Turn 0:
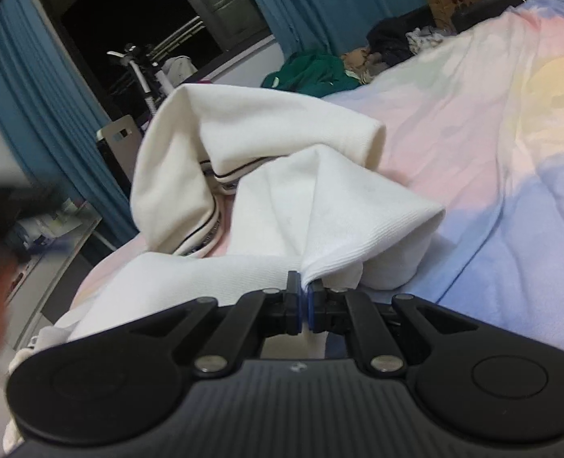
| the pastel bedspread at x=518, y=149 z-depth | 23 centimetres |
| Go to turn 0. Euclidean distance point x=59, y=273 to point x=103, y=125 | 93 centimetres |
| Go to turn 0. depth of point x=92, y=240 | 190 centimetres |
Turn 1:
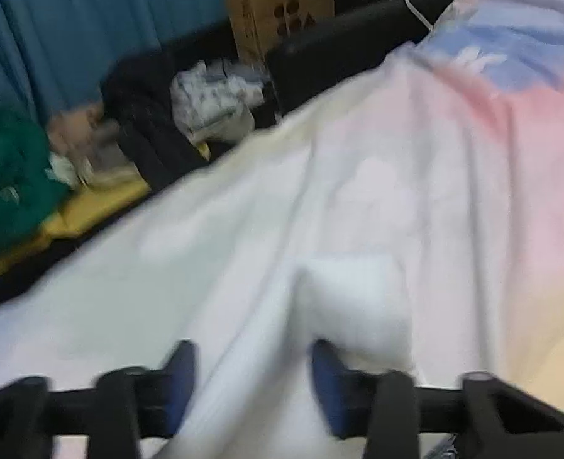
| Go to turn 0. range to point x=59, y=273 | 126 centimetres |
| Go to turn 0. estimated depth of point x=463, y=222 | 21 centimetres |
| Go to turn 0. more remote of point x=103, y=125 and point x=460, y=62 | point x=103, y=125 |
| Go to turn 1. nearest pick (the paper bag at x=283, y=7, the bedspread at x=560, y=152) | the bedspread |
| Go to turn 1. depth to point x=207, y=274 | 30 centimetres |
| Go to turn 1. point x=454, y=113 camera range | 39 centimetres |
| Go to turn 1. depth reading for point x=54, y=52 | 123 centimetres |
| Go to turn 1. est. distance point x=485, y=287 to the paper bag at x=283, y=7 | 134 centimetres |
